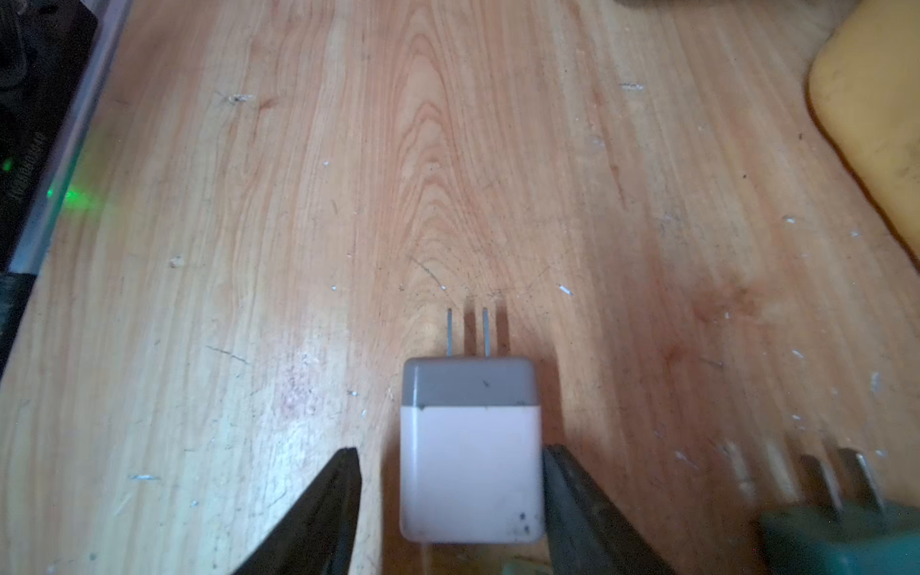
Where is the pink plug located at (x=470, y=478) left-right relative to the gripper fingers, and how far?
0.2 in right
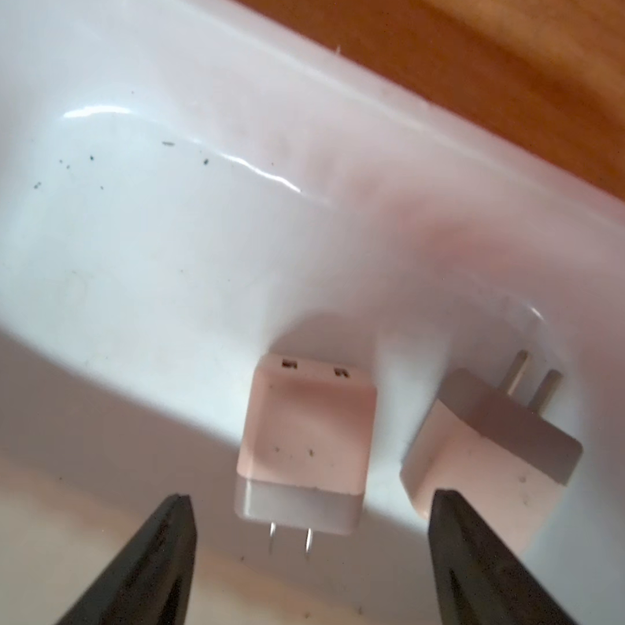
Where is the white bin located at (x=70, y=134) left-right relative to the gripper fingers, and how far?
3.4 in left
